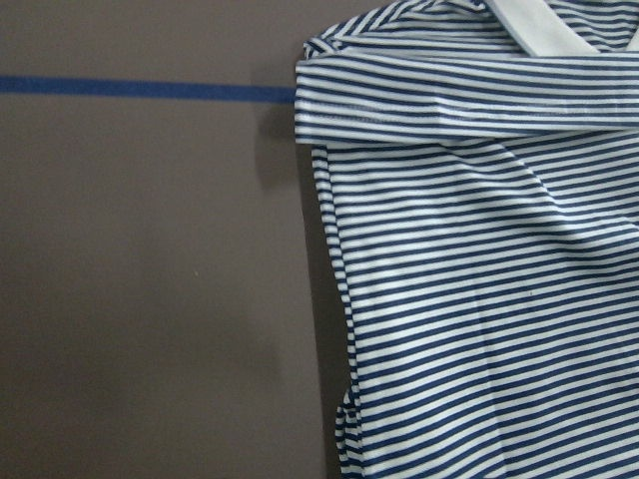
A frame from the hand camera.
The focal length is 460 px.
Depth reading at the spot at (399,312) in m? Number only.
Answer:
0.245
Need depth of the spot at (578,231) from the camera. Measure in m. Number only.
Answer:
0.279
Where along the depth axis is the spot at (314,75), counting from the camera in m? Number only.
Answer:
0.248
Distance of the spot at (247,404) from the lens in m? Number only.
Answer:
0.228
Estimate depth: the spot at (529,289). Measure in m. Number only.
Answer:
0.271
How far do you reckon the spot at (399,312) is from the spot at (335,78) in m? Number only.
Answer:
0.130
